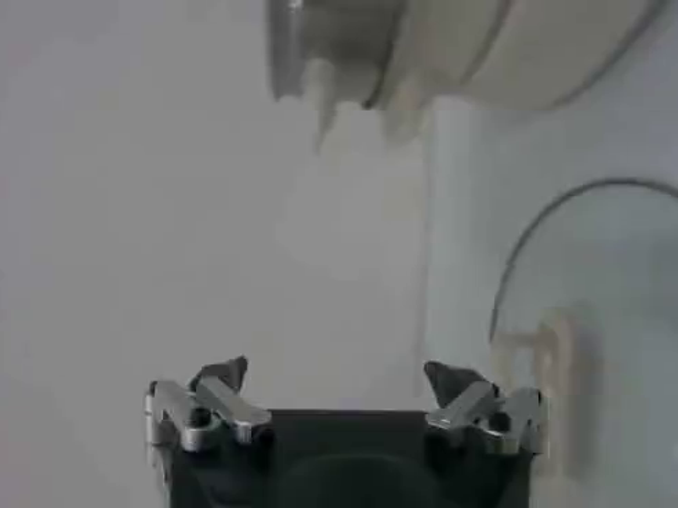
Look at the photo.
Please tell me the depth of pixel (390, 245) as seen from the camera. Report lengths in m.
approx. 0.682 metres

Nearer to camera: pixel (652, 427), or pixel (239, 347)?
pixel (652, 427)

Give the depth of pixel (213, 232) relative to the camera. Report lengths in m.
approx. 0.670 metres

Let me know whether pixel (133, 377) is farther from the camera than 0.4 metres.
yes

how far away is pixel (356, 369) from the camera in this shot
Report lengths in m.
approx. 0.680 metres

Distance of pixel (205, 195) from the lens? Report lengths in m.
approx. 0.669 metres

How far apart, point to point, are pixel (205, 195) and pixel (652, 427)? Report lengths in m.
approx. 0.585 metres

